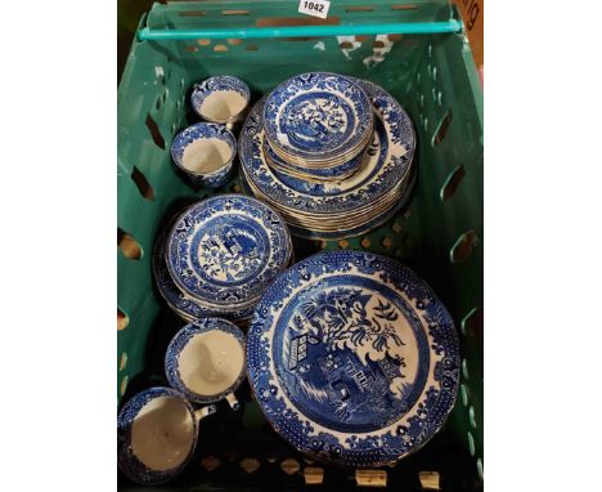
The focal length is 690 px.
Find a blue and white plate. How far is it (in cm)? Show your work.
Location: (353, 359)
Endpoints: (286, 272), (422, 444)
Span in pixels = √((422 − 286)² + (444 − 272)²) = 219 px
True span ≈ 22.4 cm
Depth = focal length × true span / span in pixels = 690 × 22.4 / 219 = 70.6 cm
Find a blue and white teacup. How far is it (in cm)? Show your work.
Location: (157, 434)
Endpoints: (134, 481), (179, 393)
Span in pixels = √((179 − 134)² + (481 − 393)²) = 99 px
True span ≈ 10.1 cm
Depth = focal length × true span / span in pixels = 690 × 10.1 / 99 = 70.4 cm
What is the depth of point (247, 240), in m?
0.774
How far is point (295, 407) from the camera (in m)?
0.674
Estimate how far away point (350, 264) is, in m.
0.733
